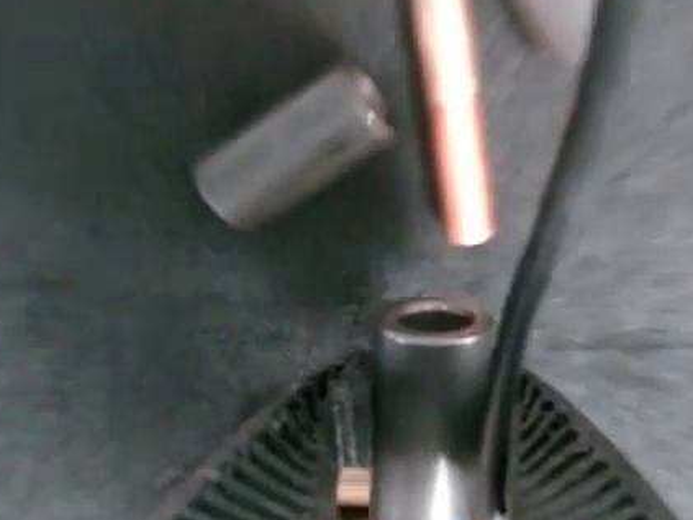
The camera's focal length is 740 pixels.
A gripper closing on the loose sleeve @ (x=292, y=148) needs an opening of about 0.8 inches.
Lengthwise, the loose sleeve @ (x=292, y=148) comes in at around 1.7 inches.
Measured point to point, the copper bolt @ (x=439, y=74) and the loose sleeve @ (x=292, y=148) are 1.4 inches apart.
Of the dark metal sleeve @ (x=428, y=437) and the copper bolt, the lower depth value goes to the dark metal sleeve.
